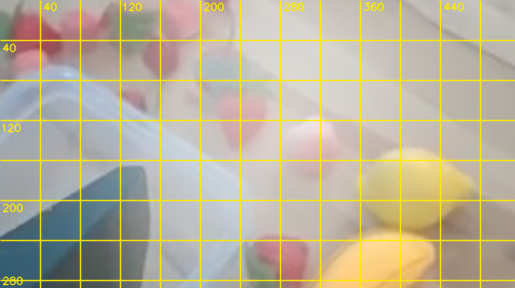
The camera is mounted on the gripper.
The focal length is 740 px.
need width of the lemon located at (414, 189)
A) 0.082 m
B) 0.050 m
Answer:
B
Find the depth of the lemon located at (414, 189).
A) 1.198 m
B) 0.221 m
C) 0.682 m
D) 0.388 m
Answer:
D
